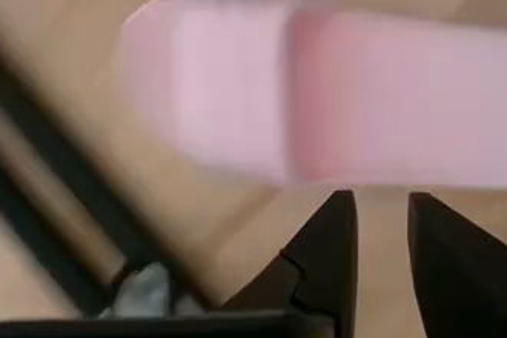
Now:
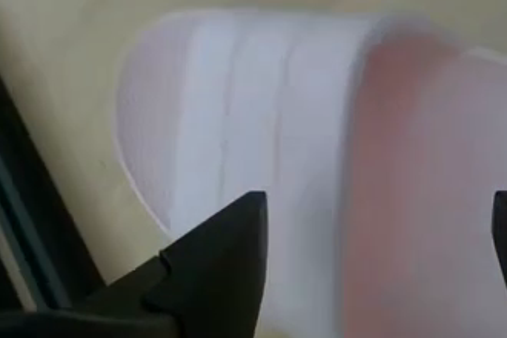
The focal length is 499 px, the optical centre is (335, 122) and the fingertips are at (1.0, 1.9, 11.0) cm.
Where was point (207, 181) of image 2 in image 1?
[204, 118]
